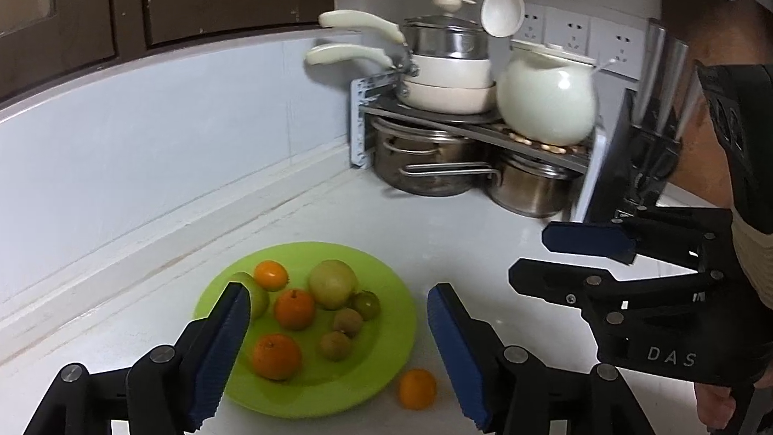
<question>How wide do my fingers need to spread to hold the large green fruit at pixel [331, 278]? Report lengths in centimetres. Roughly is fine. Answer in JSON.</question>
<answer>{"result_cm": 5}</answer>
<question>Need the closer of the large green fruit at pixel [331, 278] and the green plate to the camera. Answer in JSON.</question>
<answer>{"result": "green plate"}</answer>
